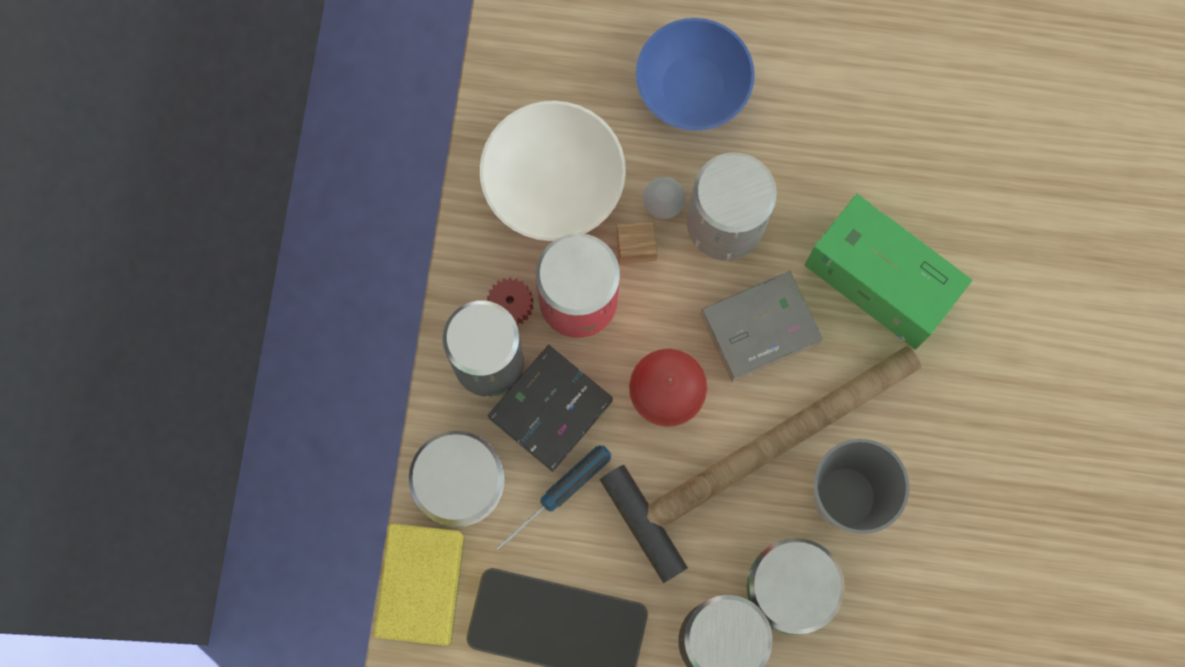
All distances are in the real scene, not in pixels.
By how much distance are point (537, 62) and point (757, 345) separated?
353 mm

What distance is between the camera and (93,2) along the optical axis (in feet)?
5.188

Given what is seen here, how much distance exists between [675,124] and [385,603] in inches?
20.33

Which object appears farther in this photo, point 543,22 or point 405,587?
point 543,22

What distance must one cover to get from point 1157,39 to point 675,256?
1.708 ft

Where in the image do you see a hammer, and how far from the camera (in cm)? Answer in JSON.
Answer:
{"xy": [742, 462], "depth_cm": 149.0}

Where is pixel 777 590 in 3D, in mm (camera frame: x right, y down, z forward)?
(164, 228, 1458)

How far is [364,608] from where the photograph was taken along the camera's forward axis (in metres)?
2.422

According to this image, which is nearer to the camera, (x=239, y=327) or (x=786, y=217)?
(x=786, y=217)

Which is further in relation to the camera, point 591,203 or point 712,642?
point 591,203

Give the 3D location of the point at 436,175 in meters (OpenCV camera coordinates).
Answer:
(-0.243, -0.246, 2.555)

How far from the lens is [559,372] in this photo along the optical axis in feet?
4.937

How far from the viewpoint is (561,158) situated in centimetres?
156.9

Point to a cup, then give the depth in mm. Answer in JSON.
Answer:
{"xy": [861, 487], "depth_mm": 1507}

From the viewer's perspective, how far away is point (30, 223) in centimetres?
149.5

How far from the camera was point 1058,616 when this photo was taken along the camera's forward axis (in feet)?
4.882

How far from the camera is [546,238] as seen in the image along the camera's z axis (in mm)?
1525

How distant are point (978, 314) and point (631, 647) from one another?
0.450 metres

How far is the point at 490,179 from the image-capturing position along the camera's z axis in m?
1.548
